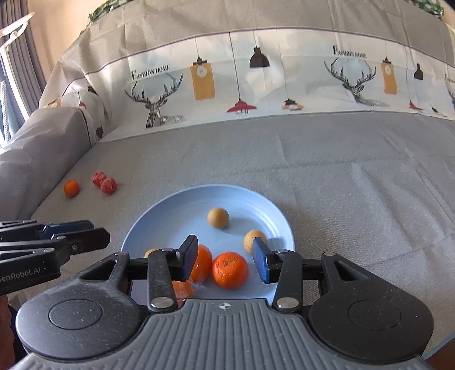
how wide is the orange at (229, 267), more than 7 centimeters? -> no
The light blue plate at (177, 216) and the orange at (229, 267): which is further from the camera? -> light blue plate
